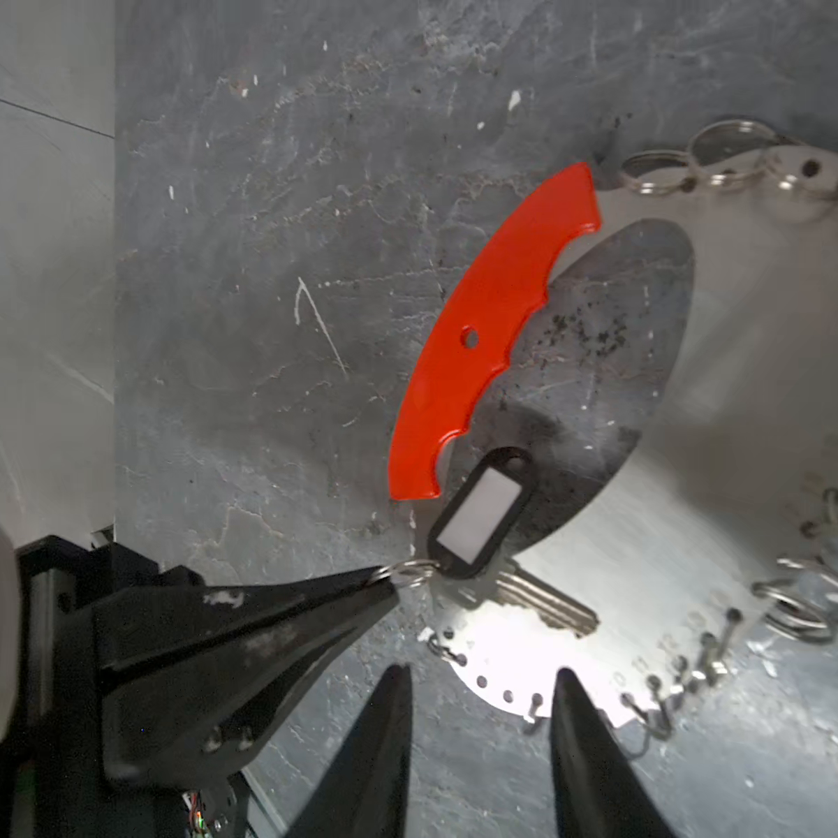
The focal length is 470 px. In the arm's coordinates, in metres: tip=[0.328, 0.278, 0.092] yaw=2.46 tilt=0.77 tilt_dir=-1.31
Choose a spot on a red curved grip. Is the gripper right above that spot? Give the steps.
Red curved grip: at (496, 298)
Where the gripper would land: (629, 576)
Offset right in the picture ≈ -0.044 m
Offset up in the picture ≈ 0.088 m
Picture right, in the arm's axes = (cos(yaw), sin(yaw)) = (cos(2.46), sin(2.46)) = (-0.777, 0.630)
Picture up, in the arm's axes = (-sin(yaw), cos(yaw)) = (-0.630, -0.777)
Move = offset right × picture right + offset up × picture up = -0.044 × (-0.777, 0.630) + 0.088 × (-0.630, -0.777) = (-0.021, -0.096) m
Target = tip + move = (0.328, 0.278) + (-0.021, -0.096) = (0.307, 0.182) m
Length of the move = √((-0.021)² + (-0.096)²) = 0.098 m
Lined up (within 0.02 m)? 0.098 ≥ 0.02, so no
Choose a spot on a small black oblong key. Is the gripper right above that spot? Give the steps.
Small black oblong key: at (473, 525)
Where the gripper would land: (629, 576)
Offset right in the picture ≈ -0.048 m
Offset up in the picture ≈ 0.013 m
Picture right, in the arm's axes = (cos(yaw), sin(yaw)) = (cos(2.46), sin(2.46)) = (-0.777, 0.630)
Picture up, in the arm's axes = (-sin(yaw), cos(yaw)) = (-0.630, -0.777)
Move = offset right × picture right + offset up × picture up = -0.048 × (-0.777, 0.630) + 0.013 × (-0.630, -0.777) = (0.029, -0.040) m
Target = tip + move = (0.328, 0.278) + (0.029, -0.040) = (0.357, 0.238) m
Length of the move = √(0.029² + (-0.040)²) = 0.049 m
Lined up (within 0.02 m)? 0.049 ≥ 0.02, so no
